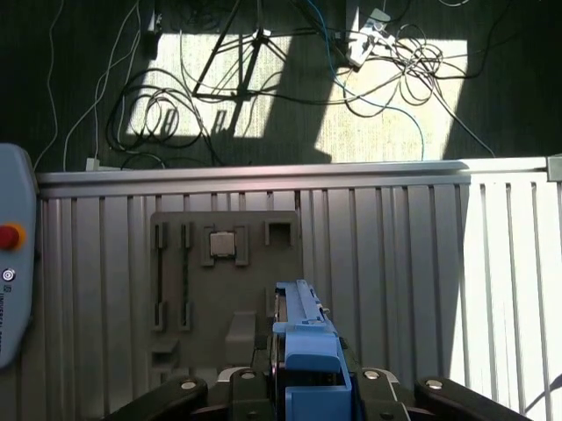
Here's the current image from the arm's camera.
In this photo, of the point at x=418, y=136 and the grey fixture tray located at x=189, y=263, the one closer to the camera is the grey fixture tray located at x=189, y=263.
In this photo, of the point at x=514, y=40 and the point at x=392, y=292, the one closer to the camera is the point at x=392, y=292.
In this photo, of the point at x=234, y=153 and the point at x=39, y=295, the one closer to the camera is the point at x=39, y=295.
